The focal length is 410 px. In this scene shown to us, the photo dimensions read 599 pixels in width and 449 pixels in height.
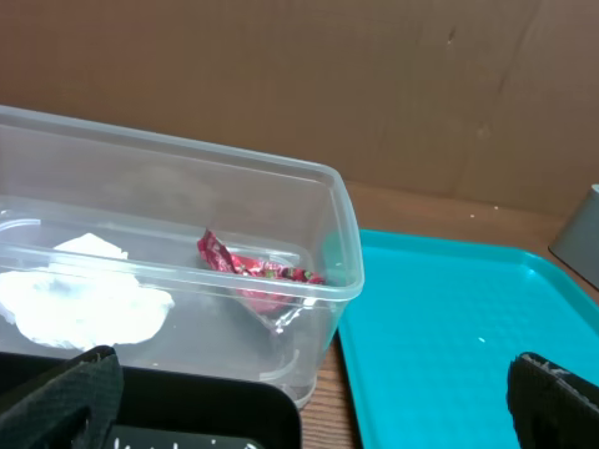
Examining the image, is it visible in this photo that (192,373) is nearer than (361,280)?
No

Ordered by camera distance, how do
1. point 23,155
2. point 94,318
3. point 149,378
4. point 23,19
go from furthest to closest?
point 23,19 → point 23,155 → point 94,318 → point 149,378

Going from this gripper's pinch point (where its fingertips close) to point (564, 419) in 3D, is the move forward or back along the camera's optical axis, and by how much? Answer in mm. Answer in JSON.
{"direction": "back", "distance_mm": 22}

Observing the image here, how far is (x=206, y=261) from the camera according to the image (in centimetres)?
37.3

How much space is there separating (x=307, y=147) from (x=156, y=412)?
0.437m

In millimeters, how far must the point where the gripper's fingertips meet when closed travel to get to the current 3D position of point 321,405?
204

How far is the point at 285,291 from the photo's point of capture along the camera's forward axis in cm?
21.9

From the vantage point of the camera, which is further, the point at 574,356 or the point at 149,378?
the point at 574,356

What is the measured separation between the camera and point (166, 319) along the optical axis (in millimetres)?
247

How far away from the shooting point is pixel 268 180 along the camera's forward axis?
1.230 feet

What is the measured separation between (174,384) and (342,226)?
0.154 metres

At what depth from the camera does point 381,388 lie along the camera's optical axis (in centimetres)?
29.8

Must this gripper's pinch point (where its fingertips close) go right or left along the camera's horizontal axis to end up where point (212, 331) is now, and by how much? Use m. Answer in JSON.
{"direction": "left", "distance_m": 0.054}

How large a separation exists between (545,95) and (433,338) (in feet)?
1.434

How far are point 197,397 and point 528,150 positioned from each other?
0.607m

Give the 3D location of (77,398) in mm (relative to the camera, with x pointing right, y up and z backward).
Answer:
(-43, -34, -81)

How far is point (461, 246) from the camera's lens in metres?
0.482

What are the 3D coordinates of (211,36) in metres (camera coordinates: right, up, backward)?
(-0.112, 0.240, -0.522)

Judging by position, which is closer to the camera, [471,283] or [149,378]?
[149,378]

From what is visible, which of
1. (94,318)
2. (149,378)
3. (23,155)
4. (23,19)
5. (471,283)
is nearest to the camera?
(149,378)

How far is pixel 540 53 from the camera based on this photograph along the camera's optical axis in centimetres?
54.1

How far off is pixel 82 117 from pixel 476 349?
573 millimetres

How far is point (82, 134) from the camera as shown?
1.162 ft

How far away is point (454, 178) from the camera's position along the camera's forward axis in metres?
0.638

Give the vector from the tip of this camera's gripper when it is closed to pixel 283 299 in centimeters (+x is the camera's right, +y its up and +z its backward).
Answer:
(-1.2, -0.7, -12.7)

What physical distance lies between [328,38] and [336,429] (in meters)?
0.457

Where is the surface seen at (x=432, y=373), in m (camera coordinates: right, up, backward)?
(0.106, -0.119, -0.319)
